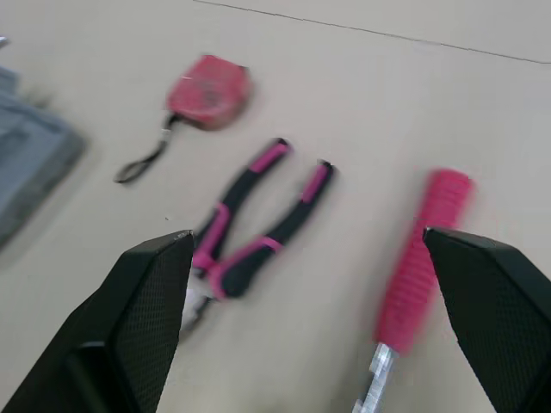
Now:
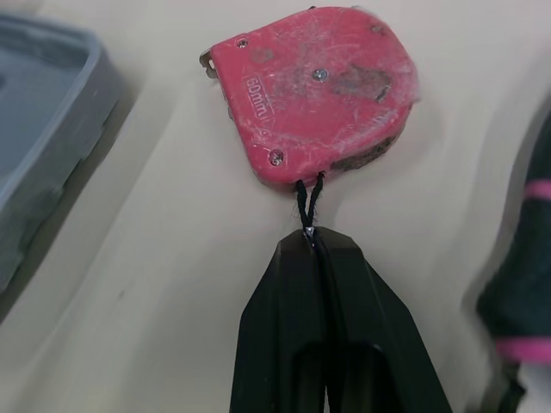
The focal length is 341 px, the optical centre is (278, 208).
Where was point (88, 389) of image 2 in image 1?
[56, 270]
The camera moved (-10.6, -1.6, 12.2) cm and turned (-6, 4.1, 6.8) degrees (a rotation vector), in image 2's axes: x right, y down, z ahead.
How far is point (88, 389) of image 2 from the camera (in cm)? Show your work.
Match in image 1: (56, 270)
Lens distortion: small
With the camera's turn undone = (56, 270) rotated by (6, -4.1, -6.8) degrees = (31, 264)
Parallax in y = 264 - 389 = -125 px
Pixels from centre = 264 - 208 = 56 px
Depth = (focal length × move down - pixels from centre × move ahead) / parallax = (341 × (-1.6) - 56 × 12.2) / (-125) = (-545.6 - 683.2) / (-125) = -1228.8 / (-125) = 9.8 cm
